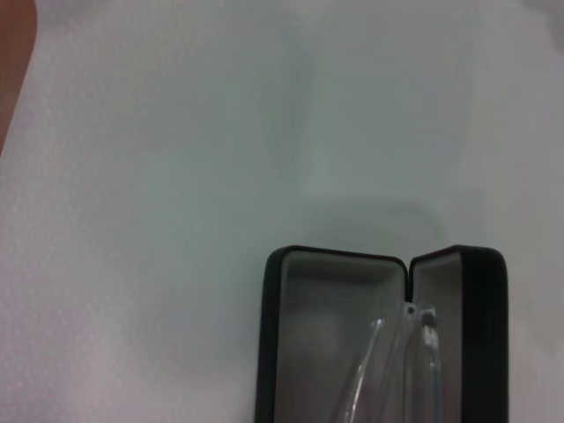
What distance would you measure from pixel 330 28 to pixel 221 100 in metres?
0.07

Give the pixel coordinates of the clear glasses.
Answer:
[412, 345]

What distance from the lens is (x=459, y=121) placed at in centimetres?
29.9

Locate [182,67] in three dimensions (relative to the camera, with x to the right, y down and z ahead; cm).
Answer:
(-4.8, -6.7, 24.7)

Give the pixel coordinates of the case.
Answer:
[291,353]

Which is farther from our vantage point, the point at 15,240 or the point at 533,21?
the point at 533,21

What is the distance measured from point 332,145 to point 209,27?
0.08 metres

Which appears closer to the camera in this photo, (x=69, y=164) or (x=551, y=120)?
(x=69, y=164)

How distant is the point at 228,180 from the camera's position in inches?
9.77

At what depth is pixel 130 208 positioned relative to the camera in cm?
23.1

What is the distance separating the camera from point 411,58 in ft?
0.96

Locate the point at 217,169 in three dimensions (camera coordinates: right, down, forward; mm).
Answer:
(-33, -20, 247)

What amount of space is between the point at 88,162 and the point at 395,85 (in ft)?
0.53

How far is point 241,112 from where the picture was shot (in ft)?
0.83

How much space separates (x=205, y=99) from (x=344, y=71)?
75 mm

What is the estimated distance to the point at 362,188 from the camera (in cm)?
27.4

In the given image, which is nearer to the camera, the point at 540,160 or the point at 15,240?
the point at 15,240

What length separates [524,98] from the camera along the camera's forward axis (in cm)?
31.8

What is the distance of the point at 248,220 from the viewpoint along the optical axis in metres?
0.25
